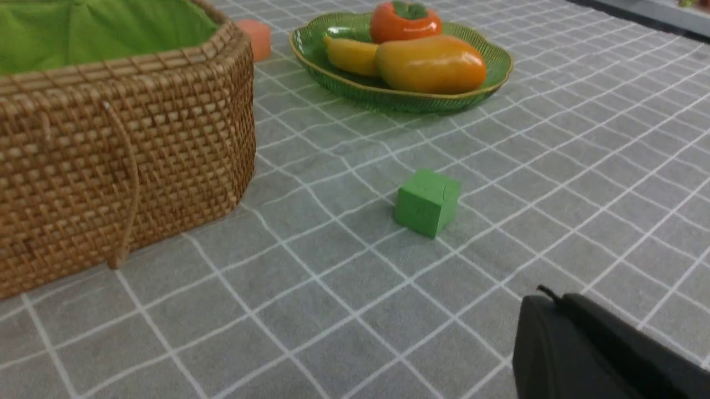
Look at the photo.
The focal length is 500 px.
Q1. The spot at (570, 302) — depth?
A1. About 11.0 cm.

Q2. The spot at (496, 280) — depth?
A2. About 35.7 cm.

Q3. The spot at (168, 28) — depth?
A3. About 38.9 cm.

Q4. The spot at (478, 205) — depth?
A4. About 43.1 cm.

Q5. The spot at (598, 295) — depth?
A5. About 35.7 cm.

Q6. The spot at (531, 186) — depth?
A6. About 46.6 cm.

